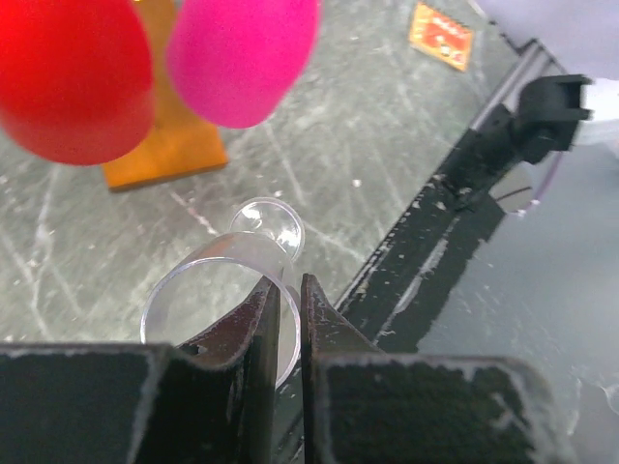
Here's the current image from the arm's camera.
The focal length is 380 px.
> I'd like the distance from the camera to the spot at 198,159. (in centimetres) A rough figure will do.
39 centimetres
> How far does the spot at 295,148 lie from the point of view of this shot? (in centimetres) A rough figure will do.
46 centimetres
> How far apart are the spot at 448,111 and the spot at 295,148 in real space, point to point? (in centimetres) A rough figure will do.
26 centimetres
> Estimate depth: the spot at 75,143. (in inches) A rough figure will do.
7 inches
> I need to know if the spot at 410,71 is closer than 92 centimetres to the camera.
Yes
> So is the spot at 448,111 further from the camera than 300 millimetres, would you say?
Yes
